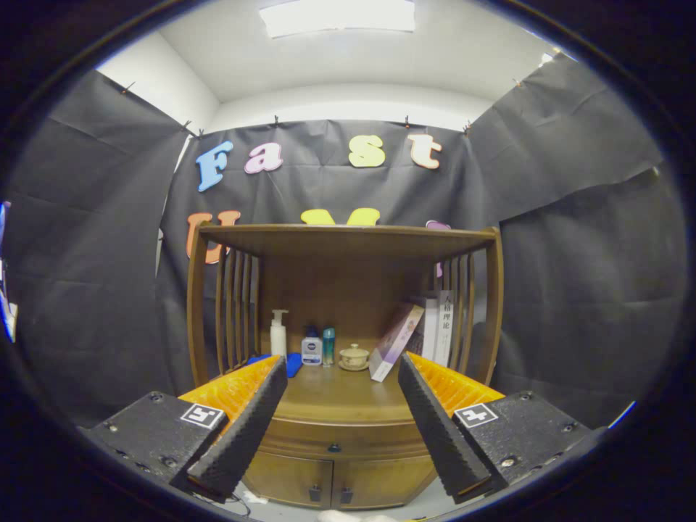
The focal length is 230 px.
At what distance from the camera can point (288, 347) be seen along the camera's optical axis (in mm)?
651

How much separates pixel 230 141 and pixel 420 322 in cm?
148.1

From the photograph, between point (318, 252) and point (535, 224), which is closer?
point (318, 252)

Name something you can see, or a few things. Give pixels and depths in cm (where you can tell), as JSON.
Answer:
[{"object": "small white bottle", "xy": [312, 349], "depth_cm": 61.1}, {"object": "small dark knob", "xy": [336, 448]}, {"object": "lidded teacup", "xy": [353, 357], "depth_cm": 56.7}, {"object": "countertop", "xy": [336, 394], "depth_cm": 42.8}, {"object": "white pump bottle", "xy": [278, 333], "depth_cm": 58.0}]

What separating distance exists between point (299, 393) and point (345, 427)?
0.531 ft

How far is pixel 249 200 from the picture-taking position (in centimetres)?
105.8

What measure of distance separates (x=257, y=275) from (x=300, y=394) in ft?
1.307

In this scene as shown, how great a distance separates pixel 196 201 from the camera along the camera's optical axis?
3.412ft

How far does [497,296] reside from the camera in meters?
0.331

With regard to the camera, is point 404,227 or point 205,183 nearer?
point 404,227

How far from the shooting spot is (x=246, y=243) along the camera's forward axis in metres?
0.463

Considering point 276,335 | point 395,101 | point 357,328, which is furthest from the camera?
point 395,101

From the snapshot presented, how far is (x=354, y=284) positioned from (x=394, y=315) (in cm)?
15.7

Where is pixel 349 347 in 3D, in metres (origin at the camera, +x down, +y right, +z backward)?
(0.296, 0.004, -0.652)

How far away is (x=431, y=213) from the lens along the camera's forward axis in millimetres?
1041

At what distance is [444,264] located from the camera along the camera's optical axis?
57.8 cm

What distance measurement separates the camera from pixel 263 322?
65.8 centimetres

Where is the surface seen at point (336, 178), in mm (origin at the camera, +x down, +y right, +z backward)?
(-467, -57, -1088)
